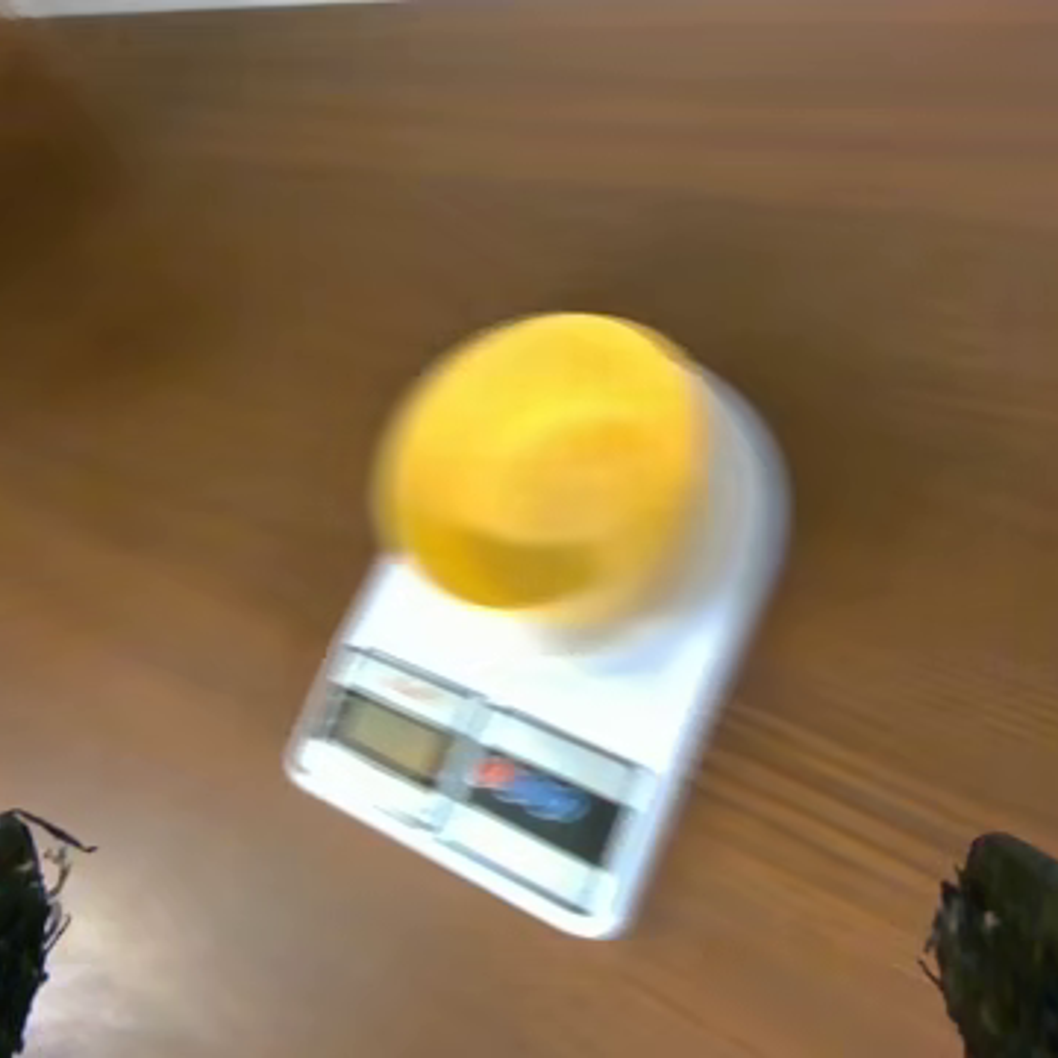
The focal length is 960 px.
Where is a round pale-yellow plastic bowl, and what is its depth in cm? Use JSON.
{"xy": [536, 486], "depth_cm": 38.6}
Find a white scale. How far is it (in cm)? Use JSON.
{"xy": [498, 736], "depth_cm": 36.7}
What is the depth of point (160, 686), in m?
0.472
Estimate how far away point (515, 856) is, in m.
0.348
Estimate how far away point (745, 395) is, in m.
0.416
